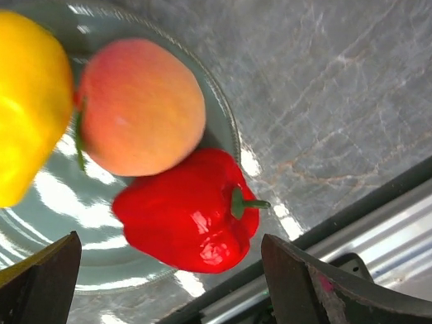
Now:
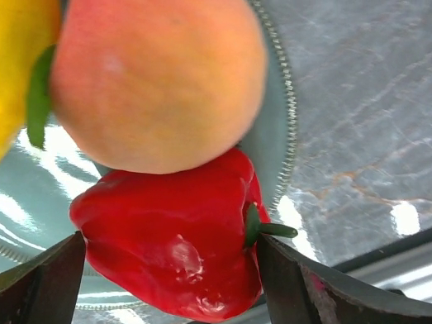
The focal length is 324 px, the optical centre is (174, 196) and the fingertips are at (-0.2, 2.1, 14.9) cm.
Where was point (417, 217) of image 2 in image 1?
[350, 190]
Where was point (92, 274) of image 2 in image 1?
[96, 265]
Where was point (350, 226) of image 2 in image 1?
[300, 204]
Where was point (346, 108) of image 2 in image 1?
[274, 115]
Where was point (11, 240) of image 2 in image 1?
[40, 242]
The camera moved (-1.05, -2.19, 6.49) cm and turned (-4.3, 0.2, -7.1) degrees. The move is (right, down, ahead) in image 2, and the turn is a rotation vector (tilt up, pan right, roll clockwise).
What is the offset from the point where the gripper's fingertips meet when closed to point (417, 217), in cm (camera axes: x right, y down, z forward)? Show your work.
Match in image 1: (350, 190)
Lens distortion: small
With the camera's turn undone = (350, 190) rotated by (4.3, -0.2, 7.1) degrees = (350, 187)
Parallax in x = 350 − 417 = -67 px
Pixels from centre = 350 − 174 = 176 px
Depth = (focal length × move right − pixels from centre × move ahead) / parallax = (324 × (-1.05) − 176 × 6.49) / (-67) = (-340.2 − 1142.24) / (-67) = -1482.44 / (-67) = 22.1 cm
Right of the camera ≈ 16.8 cm
Down from the camera ≈ 1.5 cm
Offset = (right, down, depth) − fingertips = (16.8, 1.5, 22.1) − (-0.2, 2.1, 14.9) = (17.0, -0.6, 7.2) cm
Is that point where the fingertips would close? no
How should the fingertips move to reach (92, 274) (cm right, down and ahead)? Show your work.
Match in image 1: (96, 265)
Lens distortion: small
With the camera's turn undone = (96, 265) rotated by (4.3, -0.2, 7.1) degrees = (89, 230)
Parallax in y = 230 − 274 = -44 px
Pixels from centre = 230 − 196 = 34 px
Depth = (focal length × move down − pixels from centre × move ahead) / parallax = (324 × (-2.19) − 34 × 6.49) / (-44) = (-709.56 − 220.66) / (-44) = -930.22 / (-44) = 21.1 cm
Right of the camera = (x − centre x) × depth / focal length = (92 − 174) × 21.1 / 324 = -5.3 cm
Down from the camera = (y − centre y) × depth / focal length = (274 − 196) × 21.1 / 324 = 5.1 cm
Offset = (right, down, depth) − fingertips = (-5.3, 5.1, 21.1) − (-0.2, 2.1, 14.9) = (-5.1, 3.0, 6.2) cm
Is that point where the fingertips would close? no
